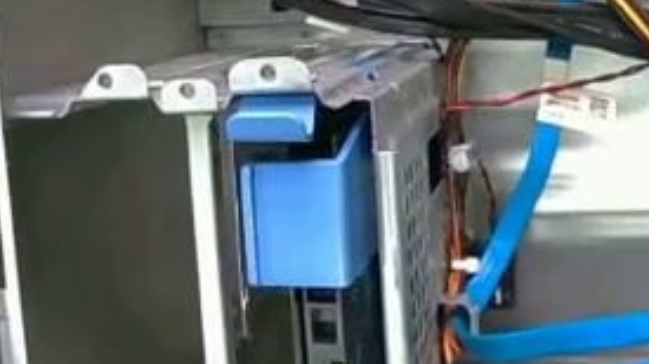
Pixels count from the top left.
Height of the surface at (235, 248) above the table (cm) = 15
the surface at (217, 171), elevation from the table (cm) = 15
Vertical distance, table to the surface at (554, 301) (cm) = 0
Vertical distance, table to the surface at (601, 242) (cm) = 0
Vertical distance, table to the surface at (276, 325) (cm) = 15
